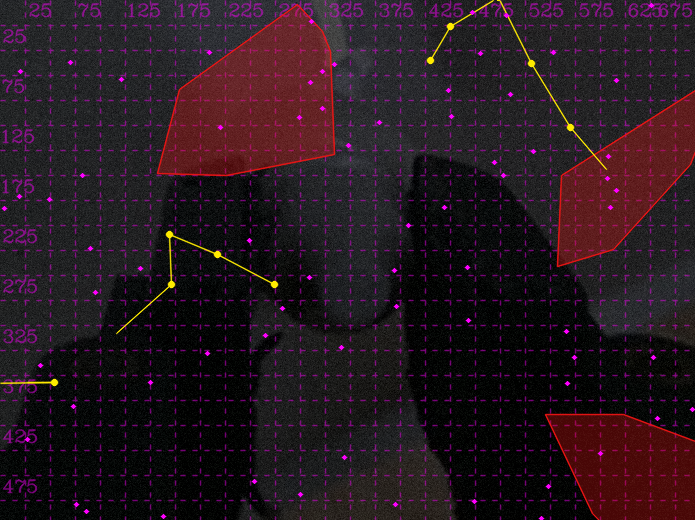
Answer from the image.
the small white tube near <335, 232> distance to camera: 3.8 in
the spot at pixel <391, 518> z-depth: 10.2 in
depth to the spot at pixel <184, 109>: 8.4 in
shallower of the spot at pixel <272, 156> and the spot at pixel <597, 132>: the spot at pixel <272, 156>
